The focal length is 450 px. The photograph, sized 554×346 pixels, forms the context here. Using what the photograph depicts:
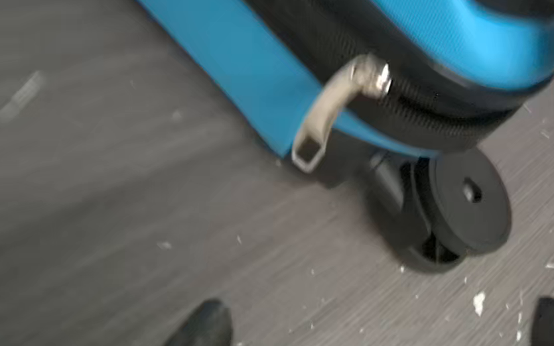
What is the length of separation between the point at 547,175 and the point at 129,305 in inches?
10.66

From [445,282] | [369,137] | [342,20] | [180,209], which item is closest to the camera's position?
[342,20]

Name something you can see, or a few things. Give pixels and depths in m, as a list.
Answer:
- black corner wheel [466, 202]: 0.213 m

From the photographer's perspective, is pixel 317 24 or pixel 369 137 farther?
pixel 369 137

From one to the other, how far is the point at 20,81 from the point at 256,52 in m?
0.11

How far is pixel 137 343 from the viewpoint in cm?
20.0

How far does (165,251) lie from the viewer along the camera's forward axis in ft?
0.70

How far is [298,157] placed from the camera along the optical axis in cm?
16.3

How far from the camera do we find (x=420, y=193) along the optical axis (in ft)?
0.69

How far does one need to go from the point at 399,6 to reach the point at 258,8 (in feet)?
0.19

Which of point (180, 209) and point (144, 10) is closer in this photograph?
point (180, 209)

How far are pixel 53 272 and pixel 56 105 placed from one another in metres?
0.07

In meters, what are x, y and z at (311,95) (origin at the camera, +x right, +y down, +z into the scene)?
(0.014, -0.029, 0.176)

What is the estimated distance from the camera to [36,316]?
7.68 inches

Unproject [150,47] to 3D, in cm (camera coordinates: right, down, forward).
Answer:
(-6.4, -6.3, 24.3)

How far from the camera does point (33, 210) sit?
0.20 metres

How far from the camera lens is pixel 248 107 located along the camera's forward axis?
22.1 cm

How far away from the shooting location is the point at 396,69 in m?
0.14
